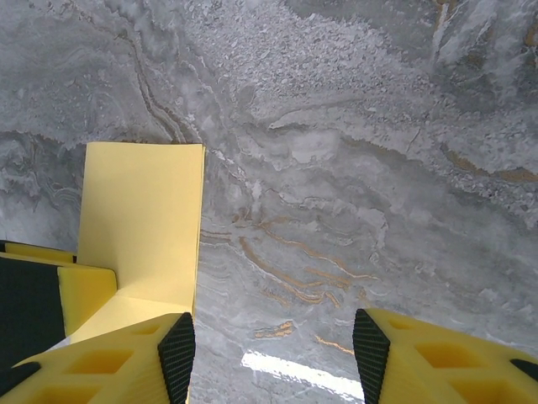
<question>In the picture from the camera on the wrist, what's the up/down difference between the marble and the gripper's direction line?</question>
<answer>26 mm up</answer>
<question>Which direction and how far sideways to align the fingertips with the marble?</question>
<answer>44 mm right</answer>
